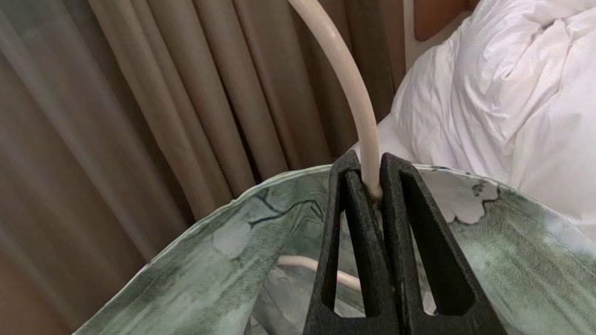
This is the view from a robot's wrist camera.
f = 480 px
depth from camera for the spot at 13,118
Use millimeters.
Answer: 1523 mm
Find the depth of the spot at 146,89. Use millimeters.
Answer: 1634 mm
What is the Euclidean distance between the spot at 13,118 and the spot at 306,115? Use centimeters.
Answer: 104.8 cm
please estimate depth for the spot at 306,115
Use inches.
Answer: 81.1 in
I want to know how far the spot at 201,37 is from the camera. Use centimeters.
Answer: 168.8 cm
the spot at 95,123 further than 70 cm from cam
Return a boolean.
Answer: true
